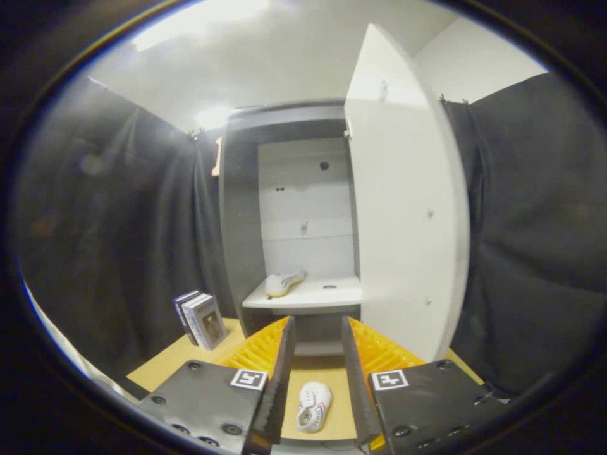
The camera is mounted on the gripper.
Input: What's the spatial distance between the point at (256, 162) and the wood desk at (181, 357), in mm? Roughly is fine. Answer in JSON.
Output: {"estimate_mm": 670}
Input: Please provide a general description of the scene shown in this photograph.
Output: A wide-angle view shows a robotic gripper with dark jaws and orange ribbed parts, facing an upright cabinet whose door stands open. One pale shoe rests on a shelf inside the cabinet, while another lies on the light wooden surface between the jaws. Dark drapes hang on both sides, and some book-like objects stand at the left.
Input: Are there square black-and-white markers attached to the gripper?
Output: Yes, square black-and-white markers are attached to the gripper.
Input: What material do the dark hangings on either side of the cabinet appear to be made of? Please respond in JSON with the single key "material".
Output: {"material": "fabric"}
